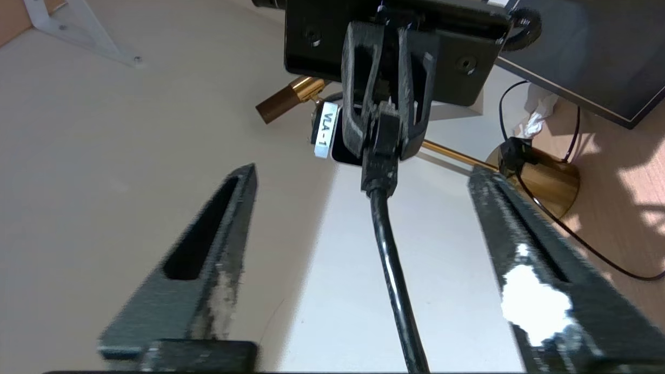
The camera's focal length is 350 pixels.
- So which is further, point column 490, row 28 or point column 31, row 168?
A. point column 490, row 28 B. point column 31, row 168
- B.
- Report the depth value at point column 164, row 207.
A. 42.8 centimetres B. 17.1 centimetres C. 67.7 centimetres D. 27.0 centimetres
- A.
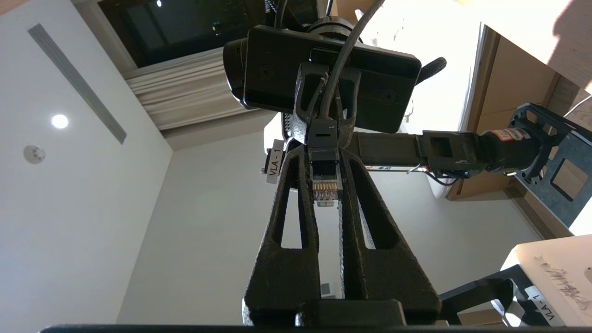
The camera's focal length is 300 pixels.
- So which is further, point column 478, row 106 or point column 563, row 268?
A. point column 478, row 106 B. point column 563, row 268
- A.
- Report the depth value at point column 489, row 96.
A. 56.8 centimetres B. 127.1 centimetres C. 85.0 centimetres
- B.
